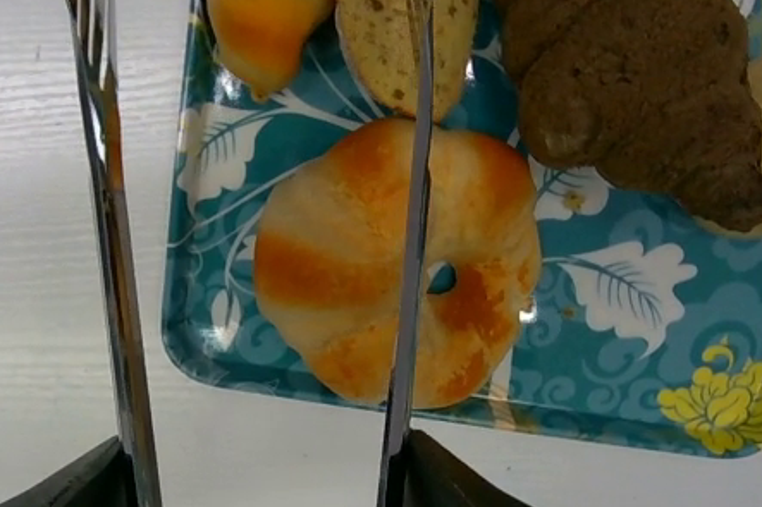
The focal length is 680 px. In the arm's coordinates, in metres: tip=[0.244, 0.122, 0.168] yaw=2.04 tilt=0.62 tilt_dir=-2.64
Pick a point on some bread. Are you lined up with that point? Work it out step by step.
Bread: pixel (329, 244)
Spot straight below the gripper: (285, 339)
Gap right in the picture: about 0.015 m
Gap up in the picture: about 0.036 m
Picture right, in the arm's axes = (cos(yaw), sin(yaw)) = (cos(2.04), sin(2.04)) = (-0.452, 0.892)
Picture up, in the arm's axes = (-sin(yaw), cos(yaw)) = (-0.892, -0.452)
Move = gap right * picture right + gap up * picture up = 0.015 * (-0.452, 0.892) + 0.036 * (-0.892, -0.452) = (-0.039, -0.003) m
New position = tip + move = (0.244, 0.122) + (-0.039, -0.003) = (0.205, 0.119) m
Distance to move = sqrt((-0.039)^2 + (-0.003)^2) = 0.039 m
Lined up (within 0.02 m)? 0.039 >= 0.02, so no
